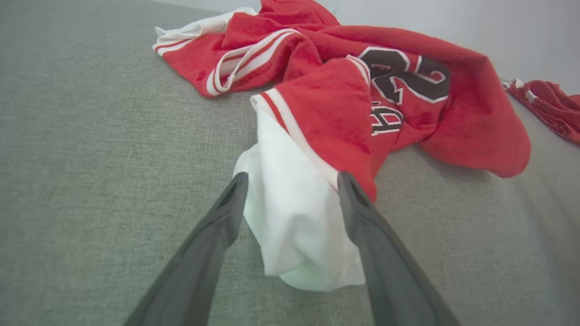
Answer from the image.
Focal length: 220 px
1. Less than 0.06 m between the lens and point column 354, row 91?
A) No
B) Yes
A
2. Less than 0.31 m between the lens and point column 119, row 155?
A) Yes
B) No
A
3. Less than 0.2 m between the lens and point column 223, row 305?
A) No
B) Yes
B
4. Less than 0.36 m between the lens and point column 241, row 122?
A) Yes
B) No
A
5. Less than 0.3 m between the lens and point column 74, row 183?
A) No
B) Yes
B
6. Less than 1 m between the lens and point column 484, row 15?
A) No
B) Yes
B
